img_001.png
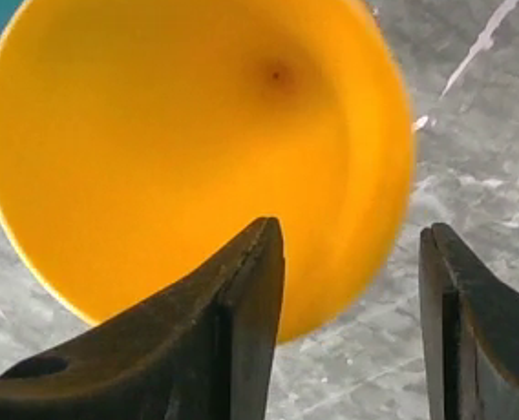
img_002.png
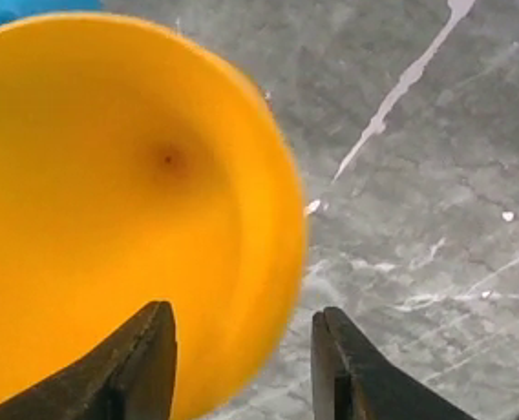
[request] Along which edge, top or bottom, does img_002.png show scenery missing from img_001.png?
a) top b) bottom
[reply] a
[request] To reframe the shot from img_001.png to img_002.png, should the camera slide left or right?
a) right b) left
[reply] a
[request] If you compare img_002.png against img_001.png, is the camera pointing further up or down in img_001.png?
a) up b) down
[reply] b
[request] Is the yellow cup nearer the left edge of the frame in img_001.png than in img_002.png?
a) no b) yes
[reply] a
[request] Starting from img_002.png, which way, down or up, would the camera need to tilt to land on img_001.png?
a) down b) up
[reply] a
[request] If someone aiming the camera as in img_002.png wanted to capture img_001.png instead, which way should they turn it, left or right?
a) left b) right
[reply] a
